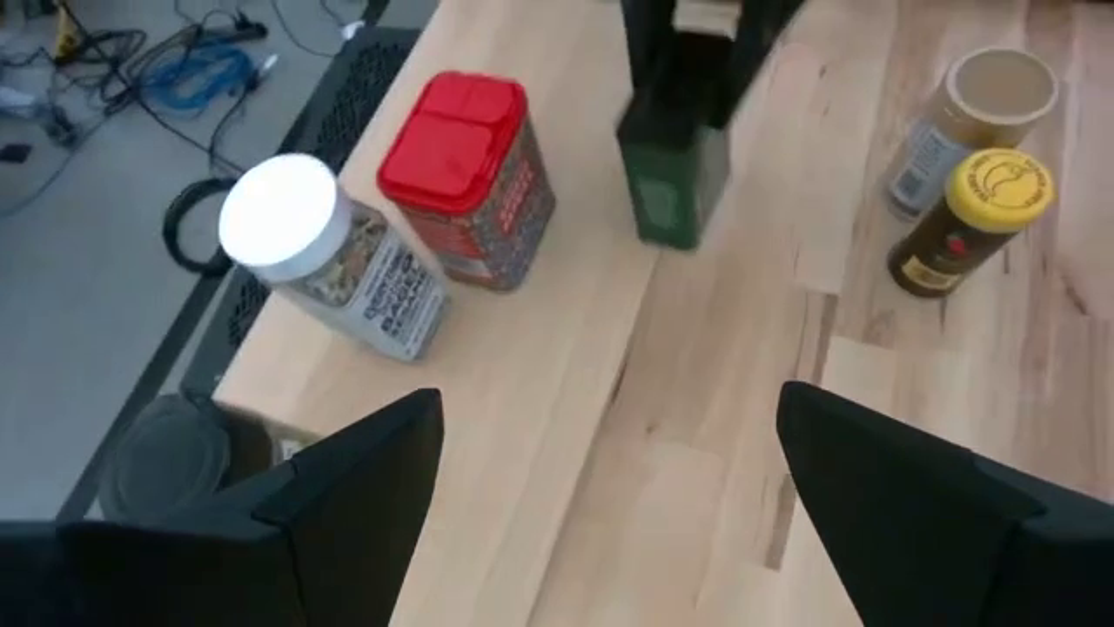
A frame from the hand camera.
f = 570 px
**What's the depth to the black lid located at (167, 464), in cm? Reply in plain English.**
Roughly 16.7 centimetres.

**Distance of the yellow-topped jar located at (999, 192) from the lens, in cm? Reply in plain English.**
The yellow-topped jar located at (999, 192) sits about 31.2 centimetres away.

**Please, the length of the yellow-topped jar located at (999, 192), in cm? Reply in plain English.**
My estimate is 10.9 centimetres.

